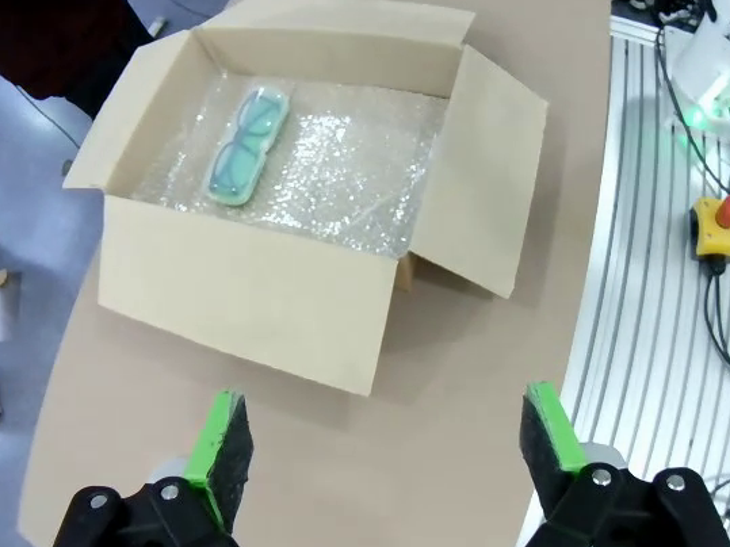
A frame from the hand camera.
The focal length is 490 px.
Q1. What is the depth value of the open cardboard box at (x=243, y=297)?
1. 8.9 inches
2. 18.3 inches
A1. 2

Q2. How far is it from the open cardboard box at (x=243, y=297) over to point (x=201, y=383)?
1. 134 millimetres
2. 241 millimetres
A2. 1

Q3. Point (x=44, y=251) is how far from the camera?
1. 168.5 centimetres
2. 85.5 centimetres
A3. 1

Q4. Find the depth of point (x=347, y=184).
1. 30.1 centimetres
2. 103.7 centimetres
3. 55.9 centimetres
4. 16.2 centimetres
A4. 3

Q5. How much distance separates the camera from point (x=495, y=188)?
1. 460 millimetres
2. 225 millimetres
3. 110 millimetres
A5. 1

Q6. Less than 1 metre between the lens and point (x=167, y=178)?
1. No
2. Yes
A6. 2

